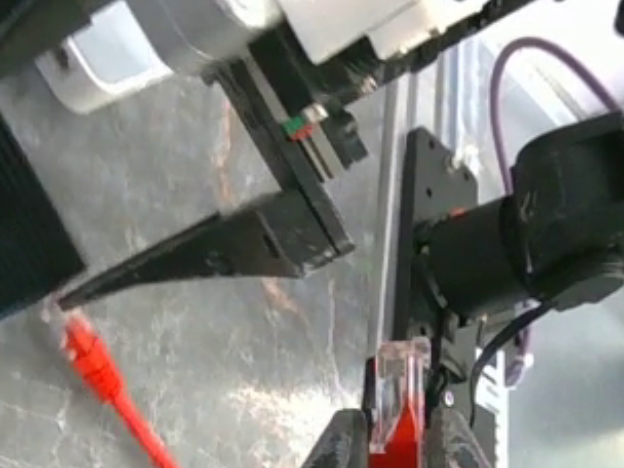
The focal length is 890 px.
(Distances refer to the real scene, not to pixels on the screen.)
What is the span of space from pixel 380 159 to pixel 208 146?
0.146 meters

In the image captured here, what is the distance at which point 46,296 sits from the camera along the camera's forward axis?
1.119 feet

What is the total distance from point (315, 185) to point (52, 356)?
154 mm

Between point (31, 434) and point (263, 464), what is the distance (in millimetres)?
111

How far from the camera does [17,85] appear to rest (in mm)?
367

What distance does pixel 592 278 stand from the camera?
1.447 ft

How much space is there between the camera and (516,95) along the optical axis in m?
0.731

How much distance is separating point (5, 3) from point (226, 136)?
7.37 inches

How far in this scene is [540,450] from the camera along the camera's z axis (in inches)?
22.71

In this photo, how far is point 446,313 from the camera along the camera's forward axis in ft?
1.695

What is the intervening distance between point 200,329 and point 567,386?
0.346 metres

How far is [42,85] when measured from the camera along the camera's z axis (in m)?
0.376

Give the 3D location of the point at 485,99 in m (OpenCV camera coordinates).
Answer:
(0.136, -0.104, 0.689)

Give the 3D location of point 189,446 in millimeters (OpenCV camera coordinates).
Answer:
(-49, 88, 367)

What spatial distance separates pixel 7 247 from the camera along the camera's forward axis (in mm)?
306

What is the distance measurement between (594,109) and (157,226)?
0.535m

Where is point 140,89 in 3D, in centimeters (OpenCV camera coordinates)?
(-7.1, -6.1, 39.4)

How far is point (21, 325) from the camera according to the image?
330mm
